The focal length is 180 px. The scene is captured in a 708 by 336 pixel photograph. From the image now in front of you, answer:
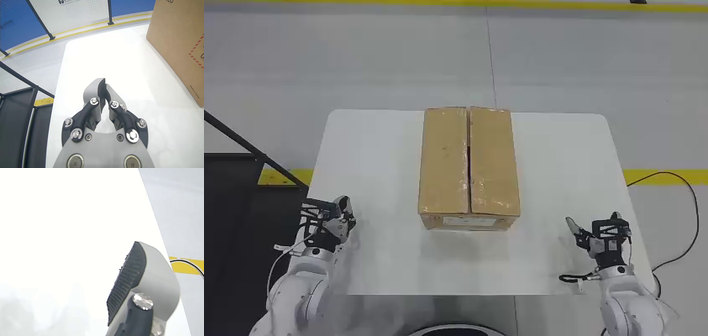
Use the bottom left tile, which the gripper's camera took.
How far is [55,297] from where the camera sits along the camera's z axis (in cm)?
20.0

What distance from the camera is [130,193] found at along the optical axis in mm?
332

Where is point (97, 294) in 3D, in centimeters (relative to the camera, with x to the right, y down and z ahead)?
(-0.7, 5.0, 22.1)

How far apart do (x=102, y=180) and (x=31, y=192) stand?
12.8 centimetres

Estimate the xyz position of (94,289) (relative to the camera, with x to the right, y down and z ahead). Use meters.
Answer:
(-0.009, 0.045, 0.223)

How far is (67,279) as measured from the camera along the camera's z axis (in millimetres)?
215

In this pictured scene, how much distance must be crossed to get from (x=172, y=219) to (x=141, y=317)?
4.516ft

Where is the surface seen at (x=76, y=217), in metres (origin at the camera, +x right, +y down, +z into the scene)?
(-0.036, -0.046, 0.263)

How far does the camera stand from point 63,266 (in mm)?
220

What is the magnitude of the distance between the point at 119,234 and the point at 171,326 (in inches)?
4.85

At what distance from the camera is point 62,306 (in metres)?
0.199

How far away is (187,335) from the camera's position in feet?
0.792

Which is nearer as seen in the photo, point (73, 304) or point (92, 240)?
point (73, 304)

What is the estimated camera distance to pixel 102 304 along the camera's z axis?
0.218 m

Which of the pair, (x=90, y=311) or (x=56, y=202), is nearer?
(x=90, y=311)

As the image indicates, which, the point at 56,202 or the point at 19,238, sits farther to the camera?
the point at 56,202

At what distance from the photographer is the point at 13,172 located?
263 mm

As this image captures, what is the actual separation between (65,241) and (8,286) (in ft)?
0.294

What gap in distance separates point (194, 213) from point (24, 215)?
58.31 inches

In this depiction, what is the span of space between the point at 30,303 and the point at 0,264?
55 mm

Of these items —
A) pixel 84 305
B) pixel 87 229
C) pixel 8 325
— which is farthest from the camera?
pixel 87 229

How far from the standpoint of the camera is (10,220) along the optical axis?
0.221 metres

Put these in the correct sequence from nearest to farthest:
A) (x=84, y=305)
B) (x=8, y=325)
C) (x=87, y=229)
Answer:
1. (x=8, y=325)
2. (x=84, y=305)
3. (x=87, y=229)
